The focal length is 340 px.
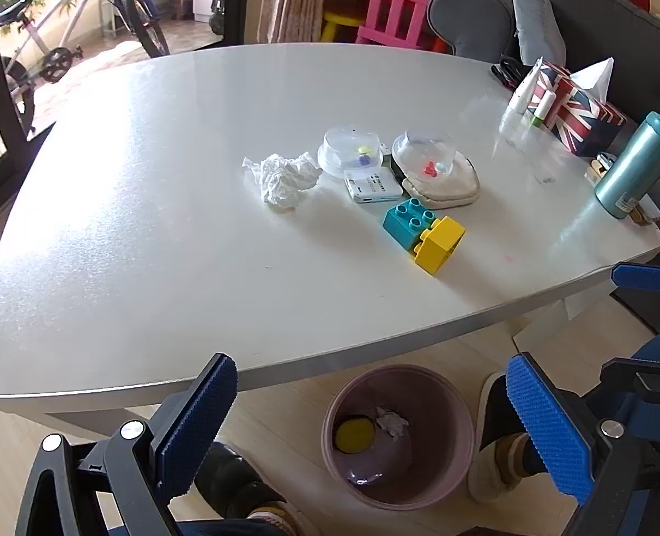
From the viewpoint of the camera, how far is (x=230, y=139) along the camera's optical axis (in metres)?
0.318

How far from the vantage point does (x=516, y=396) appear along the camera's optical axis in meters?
0.096

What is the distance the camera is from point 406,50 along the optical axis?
0.542 meters

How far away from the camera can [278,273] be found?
0.776 feet

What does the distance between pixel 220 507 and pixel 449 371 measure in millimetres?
531

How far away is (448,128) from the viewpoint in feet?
1.245

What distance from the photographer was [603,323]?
769mm

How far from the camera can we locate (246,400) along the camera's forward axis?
1.968 feet

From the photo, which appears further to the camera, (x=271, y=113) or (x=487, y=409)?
(x=487, y=409)

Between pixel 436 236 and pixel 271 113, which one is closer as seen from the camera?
pixel 436 236

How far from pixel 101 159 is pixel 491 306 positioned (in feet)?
1.343

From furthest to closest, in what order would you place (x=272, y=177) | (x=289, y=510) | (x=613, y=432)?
(x=289, y=510) → (x=272, y=177) → (x=613, y=432)

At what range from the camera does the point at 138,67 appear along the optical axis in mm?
422

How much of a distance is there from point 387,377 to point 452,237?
0.321 metres

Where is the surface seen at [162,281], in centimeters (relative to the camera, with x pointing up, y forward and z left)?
(-1.0, 22.2, 12.2)

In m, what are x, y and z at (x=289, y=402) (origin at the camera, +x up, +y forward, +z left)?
(-0.257, 0.608, 0.084)

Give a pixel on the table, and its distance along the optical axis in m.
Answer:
[151,252], 0.234 m

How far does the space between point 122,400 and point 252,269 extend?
135 mm

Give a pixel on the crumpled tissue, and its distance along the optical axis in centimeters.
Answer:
(284,178), 24.9 centimeters
